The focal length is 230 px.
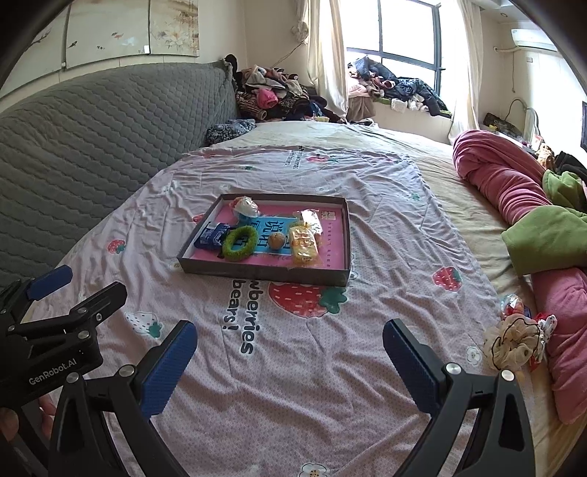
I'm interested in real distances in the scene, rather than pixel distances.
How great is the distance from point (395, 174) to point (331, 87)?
6.466ft

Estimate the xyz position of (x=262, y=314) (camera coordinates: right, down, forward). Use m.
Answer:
(-0.043, 0.085, 0.321)

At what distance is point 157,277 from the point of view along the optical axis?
1.232 feet

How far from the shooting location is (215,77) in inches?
45.96

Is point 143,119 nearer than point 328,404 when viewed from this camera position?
No

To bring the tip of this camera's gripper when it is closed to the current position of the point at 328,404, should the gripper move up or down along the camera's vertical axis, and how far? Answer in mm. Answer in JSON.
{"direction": "down", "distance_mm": 130}

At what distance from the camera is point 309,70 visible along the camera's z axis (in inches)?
73.10

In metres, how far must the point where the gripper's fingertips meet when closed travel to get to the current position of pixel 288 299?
0.21

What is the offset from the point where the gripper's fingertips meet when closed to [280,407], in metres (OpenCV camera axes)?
(-0.013, 0.131, 0.081)

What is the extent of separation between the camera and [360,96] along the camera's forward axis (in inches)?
79.83

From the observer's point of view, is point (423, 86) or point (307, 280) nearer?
point (307, 280)

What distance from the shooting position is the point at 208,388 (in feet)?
0.74

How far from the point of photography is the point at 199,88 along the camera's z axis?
3.360 ft

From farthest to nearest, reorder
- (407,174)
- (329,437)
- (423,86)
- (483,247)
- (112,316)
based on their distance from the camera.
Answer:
(423,86) > (407,174) > (483,247) > (112,316) > (329,437)

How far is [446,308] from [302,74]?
2.66m

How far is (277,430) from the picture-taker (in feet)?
0.63

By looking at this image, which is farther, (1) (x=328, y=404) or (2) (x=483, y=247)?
(2) (x=483, y=247)

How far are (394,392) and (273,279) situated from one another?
25.3 centimetres

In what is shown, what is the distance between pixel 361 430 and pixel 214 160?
92.8 centimetres

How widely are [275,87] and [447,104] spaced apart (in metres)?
2.36

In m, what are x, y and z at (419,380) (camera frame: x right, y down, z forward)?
(0.052, 0.050, 0.071)

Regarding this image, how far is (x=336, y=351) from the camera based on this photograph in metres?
0.26

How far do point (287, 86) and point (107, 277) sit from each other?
204.8 centimetres

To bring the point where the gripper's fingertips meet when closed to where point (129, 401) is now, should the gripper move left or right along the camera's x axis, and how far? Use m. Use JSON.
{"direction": "left", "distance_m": 0.054}

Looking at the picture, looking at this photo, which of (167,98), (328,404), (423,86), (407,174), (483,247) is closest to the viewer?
(328,404)

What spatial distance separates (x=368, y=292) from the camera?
0.33 metres

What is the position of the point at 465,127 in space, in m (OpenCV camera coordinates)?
(2.072, -1.546, 1.741)
